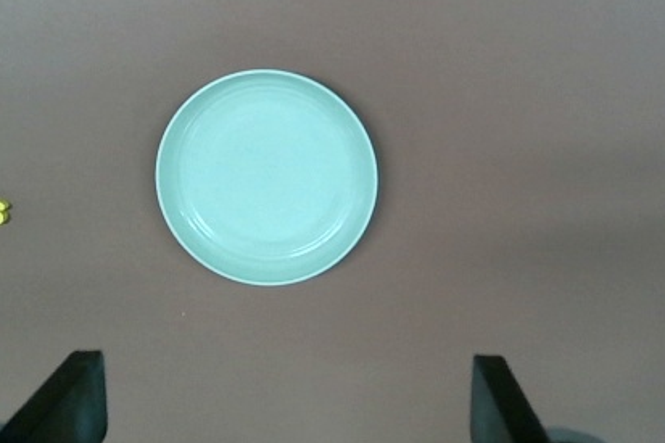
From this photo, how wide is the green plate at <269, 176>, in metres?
0.201
